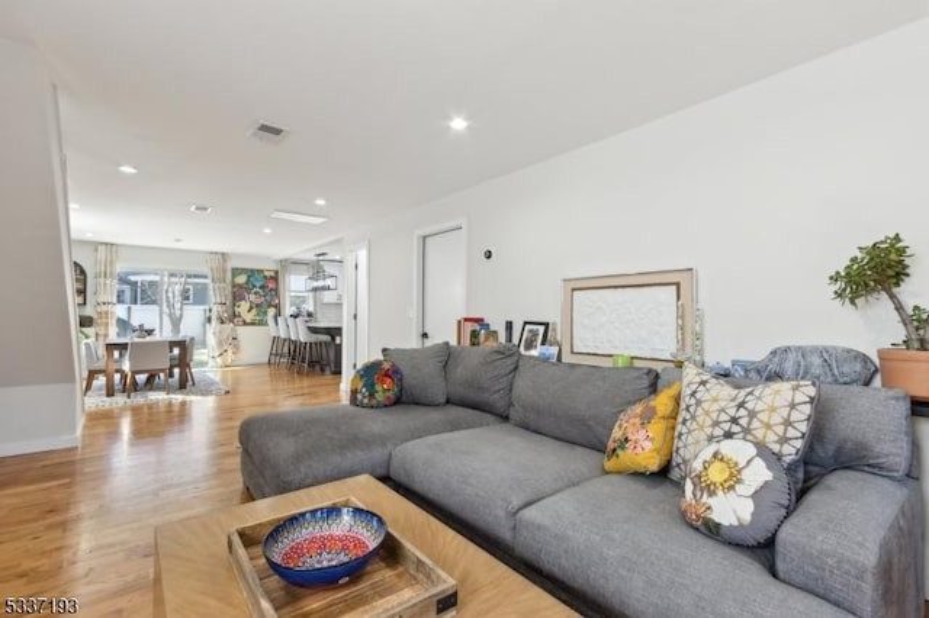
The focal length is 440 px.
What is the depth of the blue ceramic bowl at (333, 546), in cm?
119.5
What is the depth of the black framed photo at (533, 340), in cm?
338.7
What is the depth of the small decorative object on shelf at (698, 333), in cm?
242.8
